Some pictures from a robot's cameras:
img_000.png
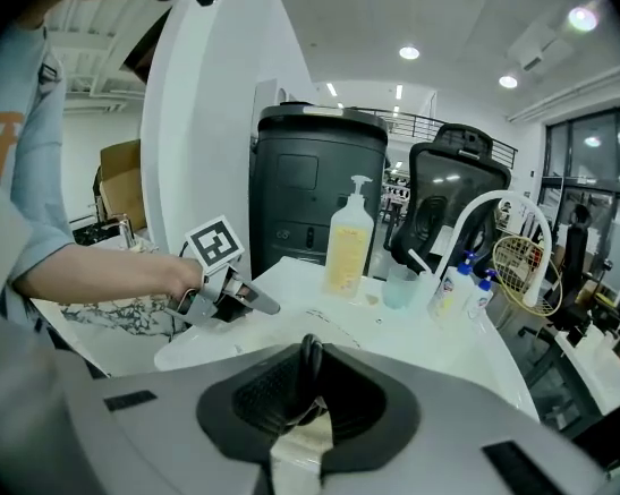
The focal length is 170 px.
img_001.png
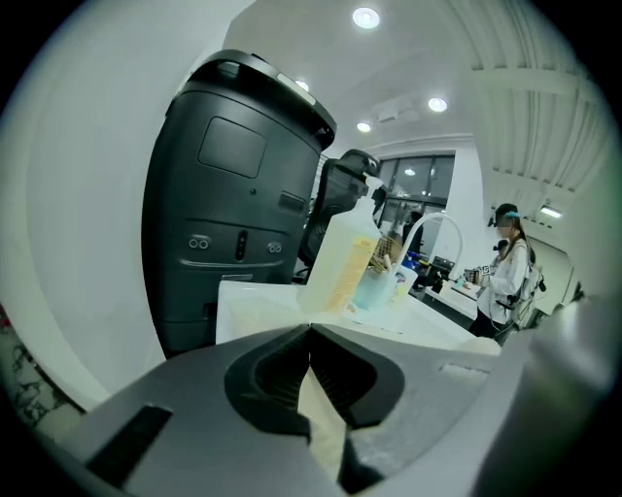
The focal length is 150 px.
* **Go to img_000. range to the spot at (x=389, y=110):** 4159 millimetres
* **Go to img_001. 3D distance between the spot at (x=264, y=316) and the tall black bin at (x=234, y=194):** 291 millimetres
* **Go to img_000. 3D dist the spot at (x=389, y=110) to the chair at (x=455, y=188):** 5502 millimetres
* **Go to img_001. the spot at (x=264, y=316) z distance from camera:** 241 millimetres
